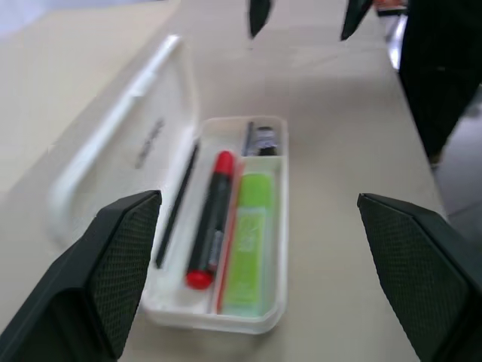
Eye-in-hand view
Q1. From this photo, how wide is the red marker?
A1. 0.018 metres

Q2. What's the z-distance of the green highlighter from the camera?
A: 0.176 metres B: 0.260 metres
A2. A: 0.176 metres

Q3. What's the distance from my viewpoint to the red marker?
A: 0.325 metres B: 0.542 metres C: 0.195 metres
A3. C: 0.195 metres

